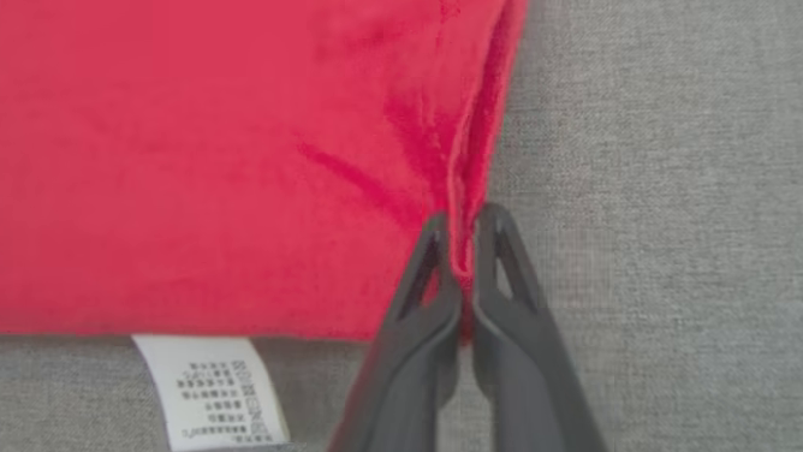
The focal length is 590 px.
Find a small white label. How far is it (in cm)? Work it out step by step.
Pixel: (222, 367)
Opposite edges: (162, 405), (265, 370)
Apparent span = sqrt((265 - 162)^2 + (405 - 370)^2) = 109 px
Actual span: about 2.3 cm
Distance from the camera = focal length * actual span / apparent span = 590 * 2.3 / 109 = 12.4 cm
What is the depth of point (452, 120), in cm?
14.3
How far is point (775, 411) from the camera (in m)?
0.120
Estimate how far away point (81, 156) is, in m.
0.164
